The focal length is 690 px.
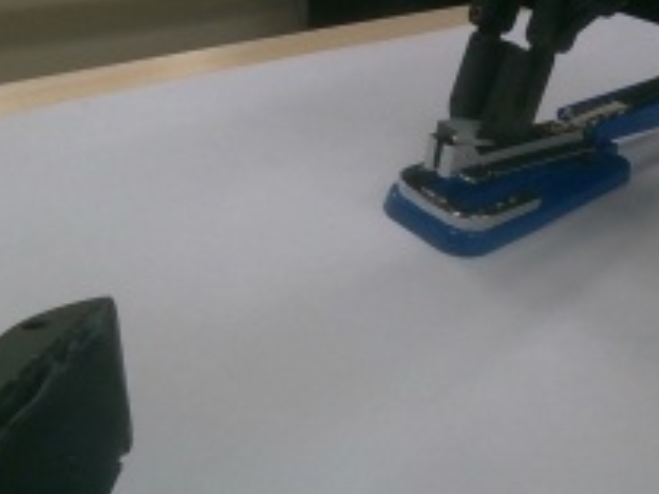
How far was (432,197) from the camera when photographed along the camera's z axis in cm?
29.4

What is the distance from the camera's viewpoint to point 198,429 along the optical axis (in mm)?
205

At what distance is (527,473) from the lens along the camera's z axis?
0.636 ft

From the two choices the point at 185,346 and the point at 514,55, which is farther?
the point at 514,55

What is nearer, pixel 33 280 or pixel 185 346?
pixel 185 346

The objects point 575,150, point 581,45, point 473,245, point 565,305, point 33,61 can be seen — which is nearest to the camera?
point 565,305

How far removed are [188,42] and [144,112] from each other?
54.30 inches

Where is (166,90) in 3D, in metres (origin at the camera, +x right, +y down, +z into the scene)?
(-0.096, -0.092, 0.419)

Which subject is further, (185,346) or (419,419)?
(185,346)

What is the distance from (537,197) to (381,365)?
0.118 metres

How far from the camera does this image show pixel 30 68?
152.2 cm

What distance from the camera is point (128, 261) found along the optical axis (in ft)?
0.901

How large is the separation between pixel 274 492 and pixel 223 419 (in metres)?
0.031

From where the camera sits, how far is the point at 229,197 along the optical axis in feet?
1.046

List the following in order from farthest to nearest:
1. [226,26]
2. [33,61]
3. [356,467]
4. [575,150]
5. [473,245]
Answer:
[226,26], [33,61], [575,150], [473,245], [356,467]

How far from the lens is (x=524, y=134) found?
0.316 metres

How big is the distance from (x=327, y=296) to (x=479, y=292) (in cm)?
6.0

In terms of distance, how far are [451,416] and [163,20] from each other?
1.581 metres

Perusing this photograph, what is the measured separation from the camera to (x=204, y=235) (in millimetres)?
293

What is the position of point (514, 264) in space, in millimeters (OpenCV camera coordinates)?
(78, 7, 284)

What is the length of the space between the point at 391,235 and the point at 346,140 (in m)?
0.097

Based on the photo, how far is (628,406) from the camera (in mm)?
217

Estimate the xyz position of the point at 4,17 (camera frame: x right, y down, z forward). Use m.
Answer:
(-0.651, -0.461, 1.451)
